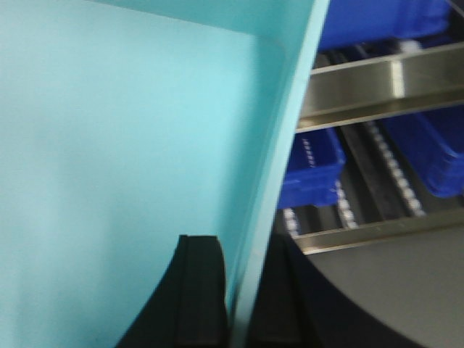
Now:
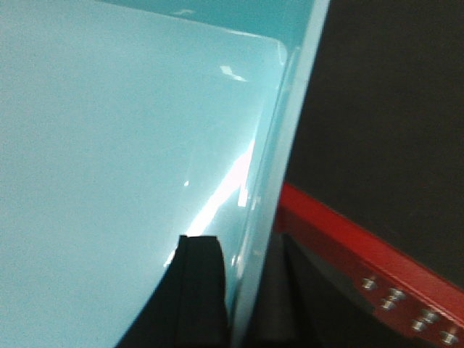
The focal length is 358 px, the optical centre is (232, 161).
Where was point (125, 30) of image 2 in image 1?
[134, 41]
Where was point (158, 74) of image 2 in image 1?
[168, 88]
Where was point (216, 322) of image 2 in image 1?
on the gripper
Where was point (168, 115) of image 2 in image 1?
[178, 132]
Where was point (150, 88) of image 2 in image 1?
[159, 103]
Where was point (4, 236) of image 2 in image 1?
[4, 258]
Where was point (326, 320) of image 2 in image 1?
on the gripper
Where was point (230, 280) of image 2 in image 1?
moved
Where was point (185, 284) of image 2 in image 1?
on the gripper
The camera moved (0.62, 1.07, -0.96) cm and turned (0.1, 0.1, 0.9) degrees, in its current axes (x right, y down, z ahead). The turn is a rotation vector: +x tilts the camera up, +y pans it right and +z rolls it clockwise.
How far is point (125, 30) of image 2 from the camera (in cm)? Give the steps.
Same point in image 1: (134, 41)
Lens distortion: small
Without the rotation = (134, 41) rotated by (-0.1, -0.1, -0.9) degrees = (132, 43)
Parallax in y = 43 - 30 = 13 px
Pixels from centre = 43 - 161 = -118 px
Depth = (focal length * move down - pixels from centre * move ahead) / parallax = (358 * 1.07 - (-118) * (-0.96)) / 13 = (383.06 - 113.28) / 13 = 269.78 / 13 = 20.8 cm
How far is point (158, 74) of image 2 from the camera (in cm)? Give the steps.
Same point in image 1: (168, 88)
Lens distortion: small
Without the rotation = (168, 88) rotated by (-0.1, -0.1, -0.9) degrees = (166, 90)
Parallax in y = 90 - 74 = 16 px
Pixels from centre = 90 - 161 = -71 px
Depth = (focal length * move down - pixels from centre * move ahead) / parallax = (358 * 1.07 - (-71) * (-0.96)) / 16 = (383.06 - 68.16) / 16 = 314.9 / 16 = 19.7 cm
